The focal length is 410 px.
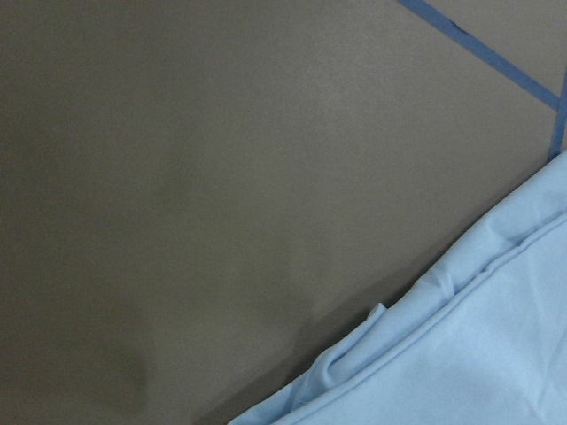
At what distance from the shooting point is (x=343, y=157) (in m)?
0.196

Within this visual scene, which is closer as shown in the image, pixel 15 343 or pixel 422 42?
pixel 15 343

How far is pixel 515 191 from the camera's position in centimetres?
23.8

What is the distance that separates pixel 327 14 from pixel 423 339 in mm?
165

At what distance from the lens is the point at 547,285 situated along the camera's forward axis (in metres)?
0.243

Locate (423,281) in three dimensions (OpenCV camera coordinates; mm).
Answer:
(71, 34, 210)

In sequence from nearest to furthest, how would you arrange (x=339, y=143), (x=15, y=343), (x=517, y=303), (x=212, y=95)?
(x=15, y=343) < (x=212, y=95) < (x=339, y=143) < (x=517, y=303)

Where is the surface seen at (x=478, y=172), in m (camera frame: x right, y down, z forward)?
(0.108, -0.024, 0.229)

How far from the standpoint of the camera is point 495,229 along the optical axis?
0.755ft

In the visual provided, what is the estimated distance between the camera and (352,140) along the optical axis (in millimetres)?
199

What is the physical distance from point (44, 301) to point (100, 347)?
2.7 centimetres

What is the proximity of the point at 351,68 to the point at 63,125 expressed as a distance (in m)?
0.129

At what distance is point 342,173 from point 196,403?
0.391 ft

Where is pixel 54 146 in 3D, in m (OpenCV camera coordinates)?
(-0.084, -0.025, 0.151)

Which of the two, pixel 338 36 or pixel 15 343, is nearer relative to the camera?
pixel 15 343

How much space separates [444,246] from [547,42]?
151 millimetres

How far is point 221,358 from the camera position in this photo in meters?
0.174

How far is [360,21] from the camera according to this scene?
0.201m

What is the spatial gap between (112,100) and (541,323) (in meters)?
0.256

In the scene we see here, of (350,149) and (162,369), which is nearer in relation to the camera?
(162,369)

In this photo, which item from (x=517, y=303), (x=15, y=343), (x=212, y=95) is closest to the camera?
(x=15, y=343)

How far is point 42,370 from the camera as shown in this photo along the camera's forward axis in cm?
14.9

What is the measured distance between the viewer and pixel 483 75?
23.2 cm
